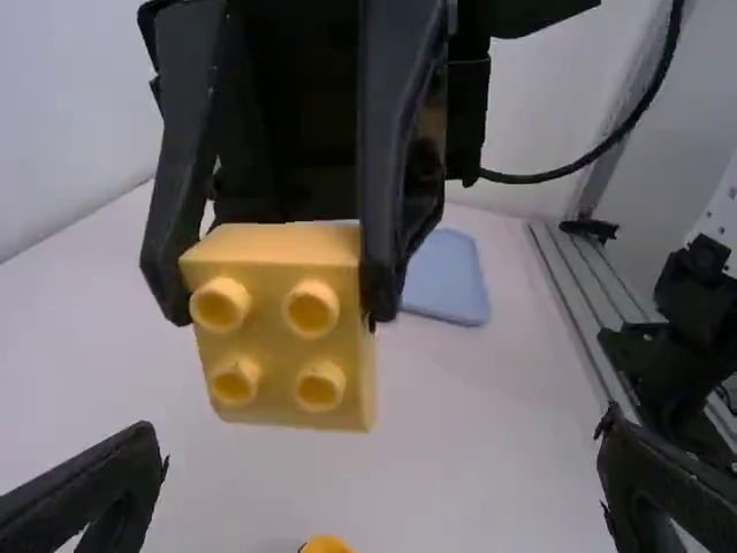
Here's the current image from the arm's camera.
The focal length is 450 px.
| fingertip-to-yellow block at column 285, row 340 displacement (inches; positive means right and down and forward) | -0.7, -1.1, -0.1 |
